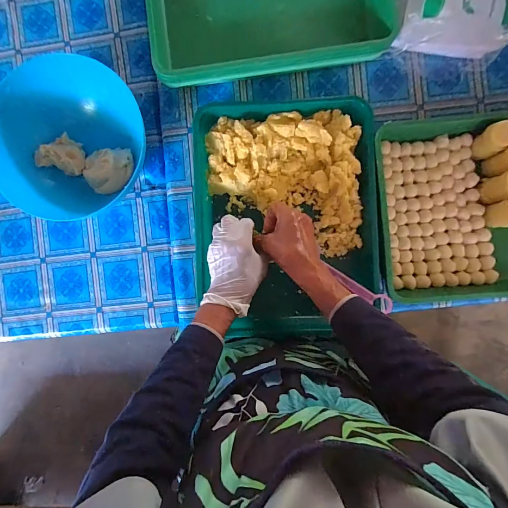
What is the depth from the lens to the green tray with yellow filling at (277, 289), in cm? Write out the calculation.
Edge pixels: (286, 101), (286, 334)
Real size across the line of sight ≈ 37.1 cm
Size in the image = 334 - 101 = 233 px
Focal length ≈ 310 px
Depth = focal length × real size / size in the image = 310 × 37.1 / 233 = 49.4 cm
